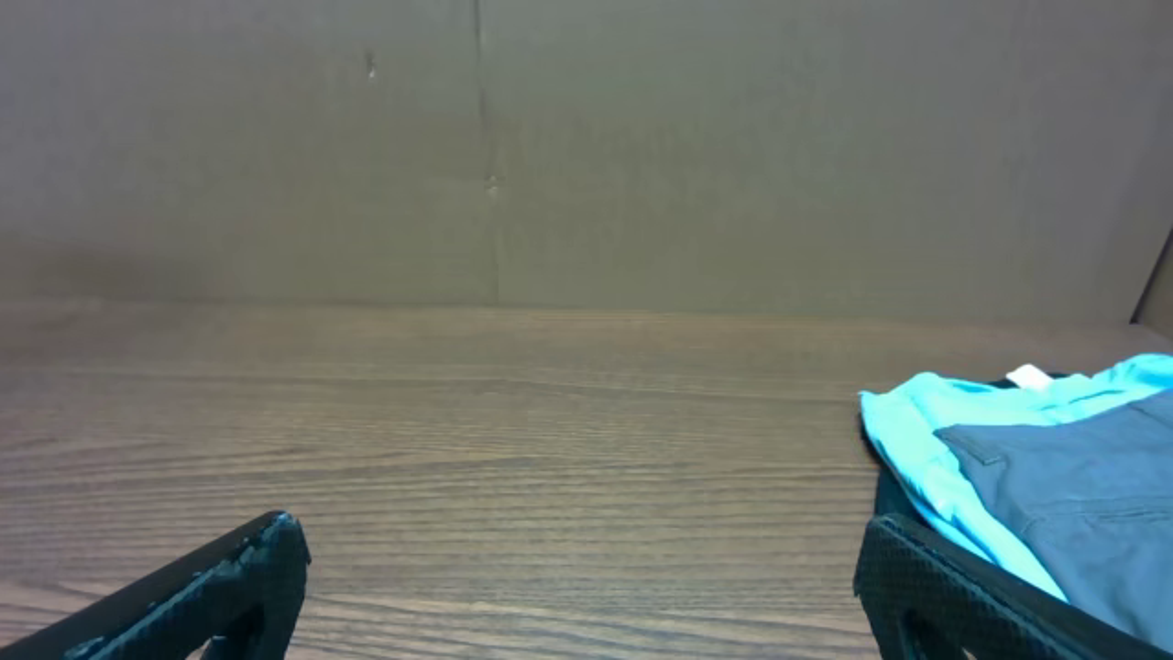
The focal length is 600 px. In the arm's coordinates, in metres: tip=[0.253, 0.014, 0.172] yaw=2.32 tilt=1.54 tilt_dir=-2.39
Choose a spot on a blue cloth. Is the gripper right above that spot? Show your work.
Blue cloth: pixel (935, 402)
Going straight down, the gripper lands: below the picture
Gap right in the picture ≈ 0.266 m
Gap up in the picture ≈ 0.305 m
Picture right, in the arm's axes = (cos(yaw), sin(yaw)) = (cos(2.32), sin(2.32)) = (-0.681, 0.732)
Picture up, in the arm's axes = (-sin(yaw), cos(yaw)) = (-0.732, -0.681)
Move = gap right × picture right + gap up × picture up = 0.266 × (-0.681, 0.732) + 0.305 × (-0.732, -0.681) = (-0.404, -0.013) m
Goal = tip + move = (0.253, 0.014) + (-0.404, -0.013) = (-0.151, 0.001) m
Length of the move = √((-0.404)² + (-0.013)²) = 0.404 m
Lined up (within 0.02 m)? 0.404 ≥ 0.02, so no
